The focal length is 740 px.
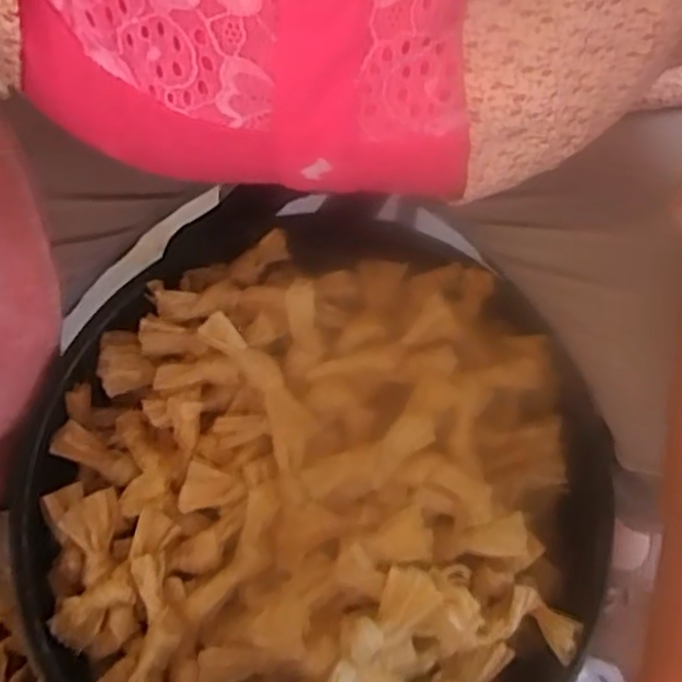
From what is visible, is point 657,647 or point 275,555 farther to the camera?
point 275,555

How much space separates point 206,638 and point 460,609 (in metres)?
0.136

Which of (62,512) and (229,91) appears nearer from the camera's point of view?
(229,91)

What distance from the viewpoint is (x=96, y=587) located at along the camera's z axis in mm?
382

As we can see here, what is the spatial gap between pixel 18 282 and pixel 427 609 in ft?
0.786

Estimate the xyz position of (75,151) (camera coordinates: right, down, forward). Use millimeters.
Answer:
(-139, -101, 382)

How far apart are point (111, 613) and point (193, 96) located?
277 mm

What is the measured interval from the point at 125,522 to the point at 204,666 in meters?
0.086

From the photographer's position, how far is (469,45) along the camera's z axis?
19.1 cm

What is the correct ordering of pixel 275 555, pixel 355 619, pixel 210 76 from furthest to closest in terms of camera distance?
pixel 275 555 > pixel 355 619 > pixel 210 76

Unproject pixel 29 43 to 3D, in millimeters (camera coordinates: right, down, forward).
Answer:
(-93, -90, 214)

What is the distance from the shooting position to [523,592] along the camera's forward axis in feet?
1.257

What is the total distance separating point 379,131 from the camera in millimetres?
231

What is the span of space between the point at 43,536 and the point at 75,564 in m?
0.024

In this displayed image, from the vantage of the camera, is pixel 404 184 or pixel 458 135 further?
pixel 404 184

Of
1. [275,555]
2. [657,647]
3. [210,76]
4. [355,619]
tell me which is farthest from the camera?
[275,555]

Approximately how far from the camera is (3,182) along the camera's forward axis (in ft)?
1.123

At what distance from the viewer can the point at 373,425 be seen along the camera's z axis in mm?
396

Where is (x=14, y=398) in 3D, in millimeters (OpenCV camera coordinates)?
(-166, 27, 389)

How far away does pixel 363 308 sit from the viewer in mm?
412

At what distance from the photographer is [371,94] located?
0.720 feet

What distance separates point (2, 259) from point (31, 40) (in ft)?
0.504

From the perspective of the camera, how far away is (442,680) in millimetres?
389
